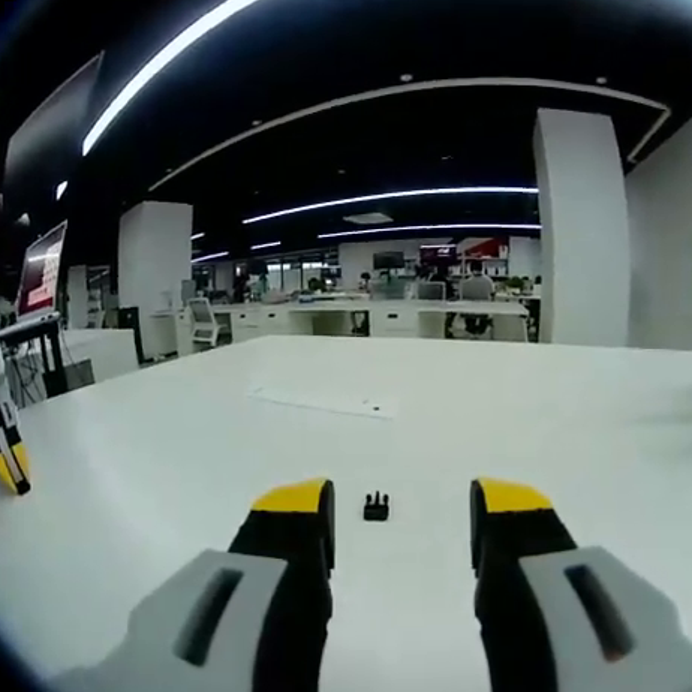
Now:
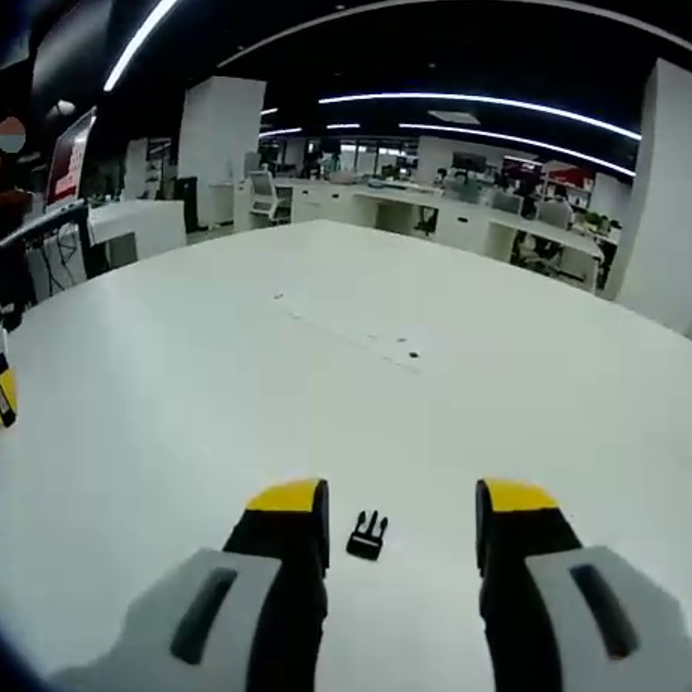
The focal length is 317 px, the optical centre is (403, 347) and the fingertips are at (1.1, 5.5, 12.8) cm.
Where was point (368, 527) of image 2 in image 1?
[374, 501]
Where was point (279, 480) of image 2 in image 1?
[282, 483]
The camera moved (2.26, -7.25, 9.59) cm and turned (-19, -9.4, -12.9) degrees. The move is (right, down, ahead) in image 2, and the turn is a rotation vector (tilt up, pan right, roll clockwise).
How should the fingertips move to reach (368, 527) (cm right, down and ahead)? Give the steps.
Match in image 1: (374, 501)
Lens distortion: noticeable, but triangulation still works here
Corrected for the turn = (374, 501) rotated by (19, 9.4, 12.9) degrees = (407, 382)
Disparity in y = 382 - 527 = -145 px
Pixels from centre = 382 - 347 = 35 px
Depth = (focal length · move down - pixels from centre · move ahead) / disparity = (317 · (-7.25) - 35 · 9.59) / (-145) = (-2298.25 - 335.65) / (-145) = -2633.9 / (-145) = 18.2 cm
Right of the camera ≈ -2.3 cm
Down from the camera ≈ 11.8 cm
Offset = (right, down, depth) - fingertips = (-2.3, 11.8, 18.2) - (1.1, 5.5, 12.8) = (-3.4, 6.3, 5.4) cm
Between the fingers? no
